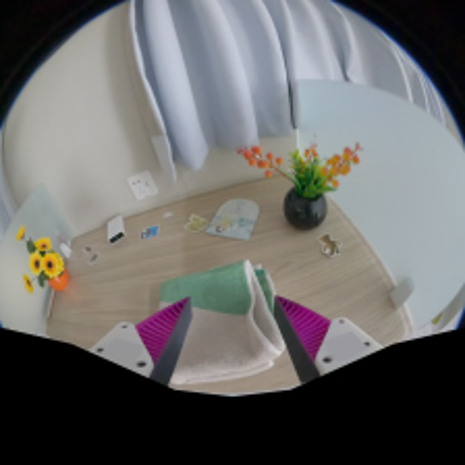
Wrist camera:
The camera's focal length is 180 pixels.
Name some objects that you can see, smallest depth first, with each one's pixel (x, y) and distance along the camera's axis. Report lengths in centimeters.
1. orange berry plant: [312, 175], 31.8 cm
2. black vase: [302, 212], 36.4 cm
3. blue sticker: [146, 233], 49.8 cm
4. small white box: [115, 227], 51.7 cm
5. white wall socket: [142, 185], 52.3 cm

